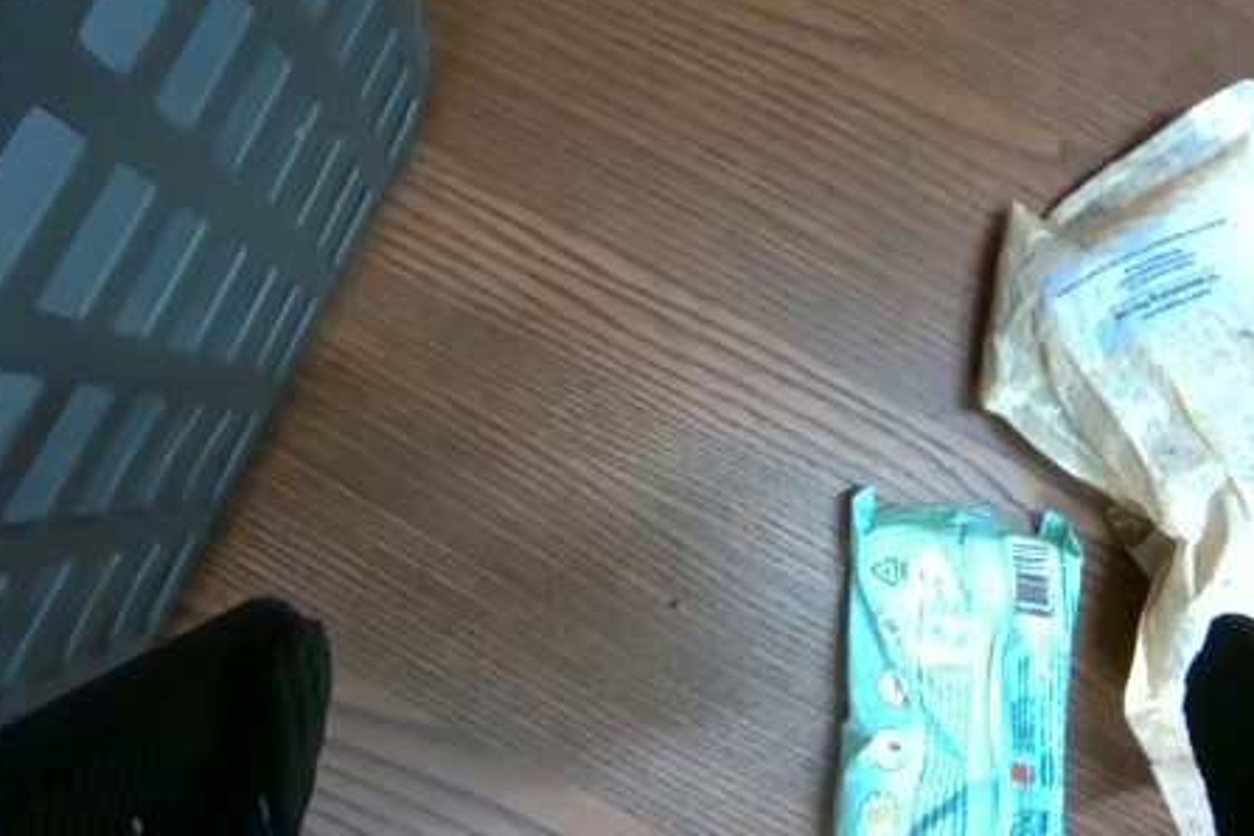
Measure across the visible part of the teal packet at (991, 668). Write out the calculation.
Physical span ≈ 7.0 cm
Endpoints: (849, 661), (1070, 672)
Span in pixels = √((1070 − 849)² + (672 − 661)²) = 221 px
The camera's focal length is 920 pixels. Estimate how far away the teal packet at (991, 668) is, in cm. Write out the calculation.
Depth = focal length × physical span / span in pixels = 920 × 7.0 / 221 = 29.1 cm
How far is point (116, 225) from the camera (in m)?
0.157
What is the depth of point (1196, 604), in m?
0.278
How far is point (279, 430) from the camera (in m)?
0.303
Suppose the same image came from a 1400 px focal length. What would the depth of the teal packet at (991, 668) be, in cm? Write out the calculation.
Depth = focal length × physical span / span in pixels = 1400 × 7.0 / 221 = 44.3 cm
